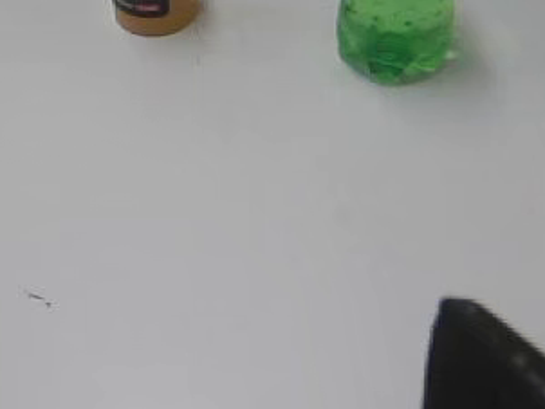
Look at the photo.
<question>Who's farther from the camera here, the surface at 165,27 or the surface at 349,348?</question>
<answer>The surface at 165,27</answer>
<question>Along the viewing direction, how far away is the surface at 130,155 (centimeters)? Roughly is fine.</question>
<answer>45 cm</answer>
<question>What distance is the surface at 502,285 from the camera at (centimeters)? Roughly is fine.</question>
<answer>41 cm</answer>
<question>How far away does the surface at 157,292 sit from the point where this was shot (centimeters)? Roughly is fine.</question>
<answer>40 cm</answer>
